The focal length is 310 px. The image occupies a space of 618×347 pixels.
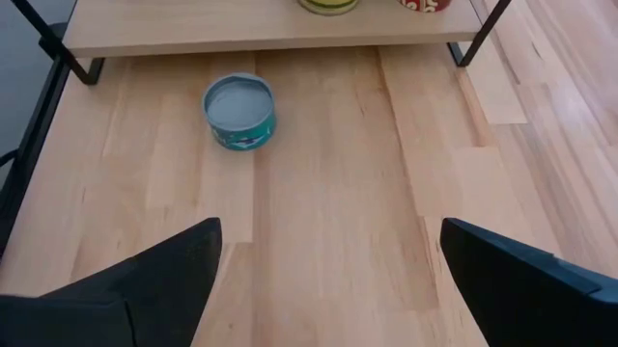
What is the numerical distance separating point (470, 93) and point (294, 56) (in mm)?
193

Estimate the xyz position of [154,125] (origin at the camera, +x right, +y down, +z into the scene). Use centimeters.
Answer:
(-14.6, -4.8, 30.0)

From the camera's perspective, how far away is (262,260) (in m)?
0.246

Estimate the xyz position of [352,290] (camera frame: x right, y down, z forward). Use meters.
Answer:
(0.035, 0.087, 0.237)

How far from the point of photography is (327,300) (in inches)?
9.20

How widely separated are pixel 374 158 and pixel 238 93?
0.450 feet

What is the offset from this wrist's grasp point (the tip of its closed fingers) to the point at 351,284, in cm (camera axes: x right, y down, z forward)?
(2.4, 6.5, 13.0)

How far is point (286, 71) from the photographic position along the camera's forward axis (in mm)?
335

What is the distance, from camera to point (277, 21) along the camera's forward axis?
0.304 metres

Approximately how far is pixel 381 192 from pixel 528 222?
127mm

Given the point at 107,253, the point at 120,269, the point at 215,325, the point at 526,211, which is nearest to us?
the point at 120,269

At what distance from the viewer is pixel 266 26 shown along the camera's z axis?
0.300 meters

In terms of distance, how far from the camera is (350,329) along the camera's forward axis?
8.86 inches

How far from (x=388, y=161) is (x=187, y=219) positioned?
0.601ft

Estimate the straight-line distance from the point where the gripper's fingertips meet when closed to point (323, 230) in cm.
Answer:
15.1

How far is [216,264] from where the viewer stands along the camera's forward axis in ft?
0.331

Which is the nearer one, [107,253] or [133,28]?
[107,253]

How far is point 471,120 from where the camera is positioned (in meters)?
0.312

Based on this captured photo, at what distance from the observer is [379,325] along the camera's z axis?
0.744 ft

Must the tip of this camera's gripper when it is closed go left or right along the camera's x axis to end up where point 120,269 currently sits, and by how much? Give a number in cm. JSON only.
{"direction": "left", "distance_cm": 5.1}

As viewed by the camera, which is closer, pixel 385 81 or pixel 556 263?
pixel 556 263

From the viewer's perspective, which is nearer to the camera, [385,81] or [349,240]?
[349,240]

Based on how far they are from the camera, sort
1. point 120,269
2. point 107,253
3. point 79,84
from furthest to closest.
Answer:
1. point 79,84
2. point 107,253
3. point 120,269

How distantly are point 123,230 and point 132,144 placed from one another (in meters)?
0.084

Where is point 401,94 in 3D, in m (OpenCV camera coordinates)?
(0.099, -0.084, 0.324)

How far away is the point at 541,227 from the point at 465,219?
0.064 m

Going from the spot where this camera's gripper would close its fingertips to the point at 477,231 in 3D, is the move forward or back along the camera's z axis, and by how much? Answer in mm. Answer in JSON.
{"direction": "back", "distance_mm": 18}
